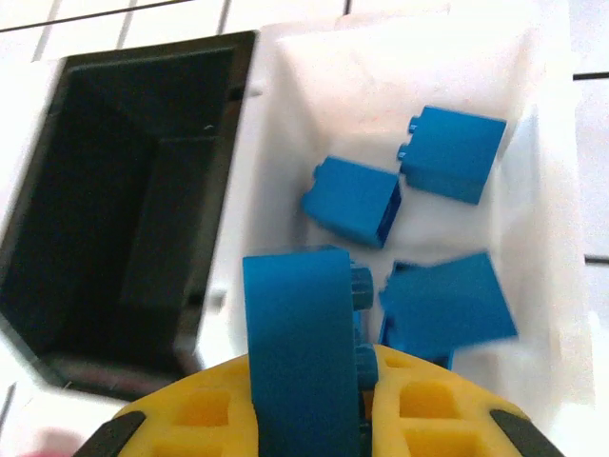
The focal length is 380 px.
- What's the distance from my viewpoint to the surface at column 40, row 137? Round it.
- I'd say 20 cm.
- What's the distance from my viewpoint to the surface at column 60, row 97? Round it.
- I'd say 20 cm.
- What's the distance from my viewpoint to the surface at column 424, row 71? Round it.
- I'd say 17 cm.
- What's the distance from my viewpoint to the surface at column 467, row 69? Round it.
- I'd say 16 cm.
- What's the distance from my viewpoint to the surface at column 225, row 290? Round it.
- I'd say 14 cm.
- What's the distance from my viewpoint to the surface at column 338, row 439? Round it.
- I'd say 7 cm.
